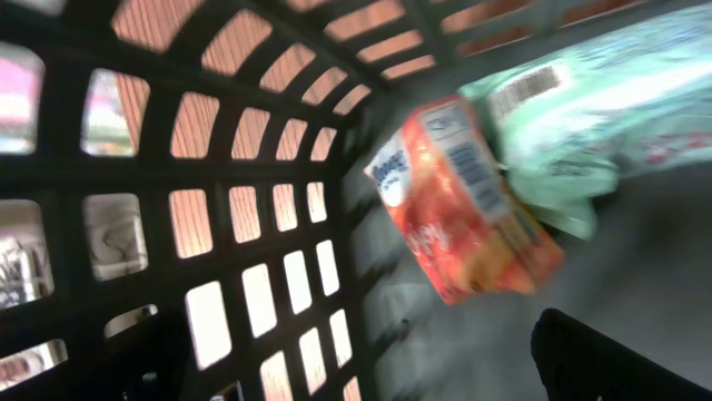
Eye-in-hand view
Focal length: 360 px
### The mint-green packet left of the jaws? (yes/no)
no

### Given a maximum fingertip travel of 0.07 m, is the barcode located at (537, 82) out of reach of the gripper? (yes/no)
yes

